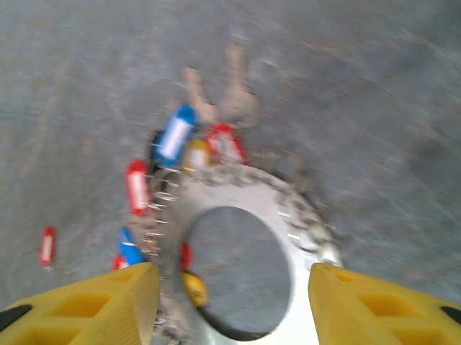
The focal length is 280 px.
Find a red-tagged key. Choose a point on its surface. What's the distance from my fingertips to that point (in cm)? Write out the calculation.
Where the fingertips would meet: pixel (234, 275), depth ~ 9.3 cm
Red-tagged key: pixel (48, 238), depth ~ 34.1 cm
Forward = object depth - fingertip depth = 34.1 - 9.3 = 24.8 cm
Right of the fingertips ~ -22.6 cm
Down from the fingertips ~ 4.9 cm
Total distance = sqrt(forward**2 + right**2 + down**2) = sqrt(24.8**2 + (-22.6)**2 + 4.9**2) = 33.9 cm
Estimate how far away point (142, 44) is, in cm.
23.4
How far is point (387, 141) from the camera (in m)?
0.132
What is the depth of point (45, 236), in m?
0.348
